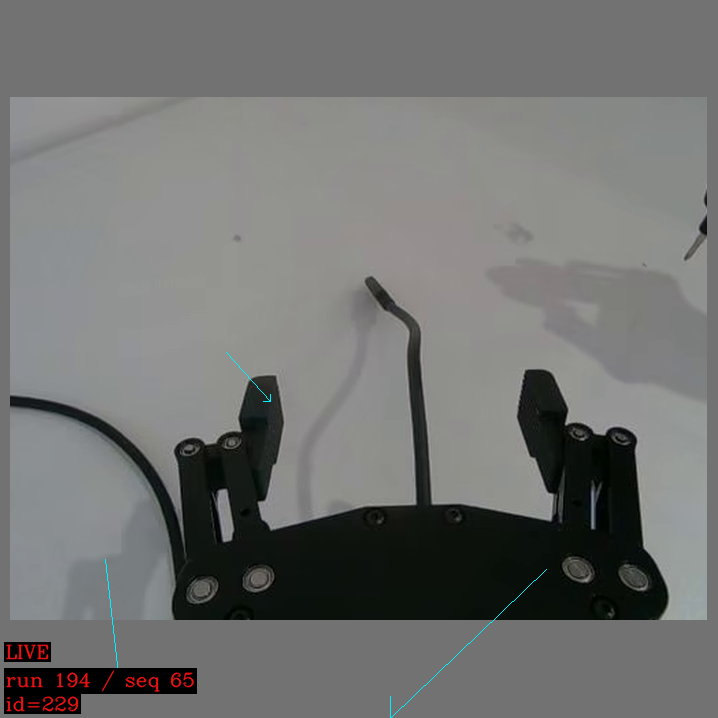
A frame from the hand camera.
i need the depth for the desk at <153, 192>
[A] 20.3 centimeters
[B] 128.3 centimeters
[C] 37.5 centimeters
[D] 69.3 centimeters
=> C
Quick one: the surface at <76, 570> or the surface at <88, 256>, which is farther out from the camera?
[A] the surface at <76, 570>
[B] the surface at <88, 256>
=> B
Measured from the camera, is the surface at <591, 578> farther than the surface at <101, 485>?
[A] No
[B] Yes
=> A
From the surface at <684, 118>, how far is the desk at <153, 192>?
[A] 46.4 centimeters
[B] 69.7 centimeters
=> A
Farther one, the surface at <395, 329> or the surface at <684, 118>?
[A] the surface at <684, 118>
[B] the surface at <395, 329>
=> A
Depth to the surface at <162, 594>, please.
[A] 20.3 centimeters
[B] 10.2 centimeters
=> A
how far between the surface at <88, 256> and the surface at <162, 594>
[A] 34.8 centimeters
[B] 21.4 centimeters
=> B
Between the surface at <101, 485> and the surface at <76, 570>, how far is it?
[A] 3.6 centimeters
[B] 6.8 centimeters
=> A
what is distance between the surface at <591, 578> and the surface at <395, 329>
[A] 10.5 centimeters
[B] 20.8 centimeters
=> B
